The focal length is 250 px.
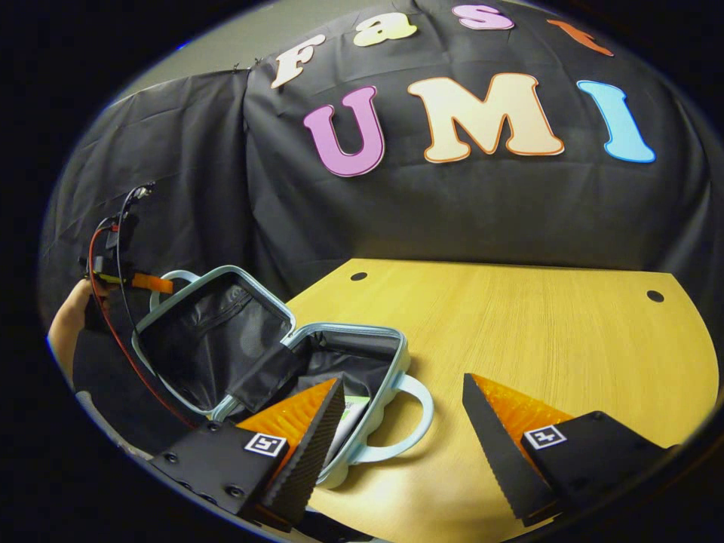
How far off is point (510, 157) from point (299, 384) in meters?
0.729

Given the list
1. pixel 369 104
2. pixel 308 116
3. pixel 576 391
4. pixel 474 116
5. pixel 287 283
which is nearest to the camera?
pixel 576 391

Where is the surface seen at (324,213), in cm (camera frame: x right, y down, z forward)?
(-13.5, -22.7, 82.1)

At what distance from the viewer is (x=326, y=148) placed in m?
0.672

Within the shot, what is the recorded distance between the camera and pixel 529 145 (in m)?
0.404

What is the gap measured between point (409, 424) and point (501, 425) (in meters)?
0.275

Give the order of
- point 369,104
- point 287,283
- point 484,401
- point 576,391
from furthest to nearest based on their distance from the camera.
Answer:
point 287,283 > point 369,104 > point 576,391 > point 484,401

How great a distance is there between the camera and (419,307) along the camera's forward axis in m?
0.551

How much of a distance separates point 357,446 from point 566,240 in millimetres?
689

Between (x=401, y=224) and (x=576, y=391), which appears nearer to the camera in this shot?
(x=576, y=391)

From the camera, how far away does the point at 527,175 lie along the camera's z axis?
44.7cm

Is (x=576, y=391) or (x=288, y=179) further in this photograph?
(x=288, y=179)

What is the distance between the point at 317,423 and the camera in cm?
9.2

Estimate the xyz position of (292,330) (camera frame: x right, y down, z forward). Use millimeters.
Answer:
(-141, 130, 454)

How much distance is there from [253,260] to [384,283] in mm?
703

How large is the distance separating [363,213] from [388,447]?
690 mm

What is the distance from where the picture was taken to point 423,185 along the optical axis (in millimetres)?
602

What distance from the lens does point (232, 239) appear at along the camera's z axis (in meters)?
0.972

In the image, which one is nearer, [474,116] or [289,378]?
[289,378]

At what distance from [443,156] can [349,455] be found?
0.702 m

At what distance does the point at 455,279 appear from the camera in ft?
2.021

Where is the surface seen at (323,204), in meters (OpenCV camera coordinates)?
(-0.139, -0.259, 0.802)

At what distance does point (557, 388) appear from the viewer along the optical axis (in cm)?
23.4
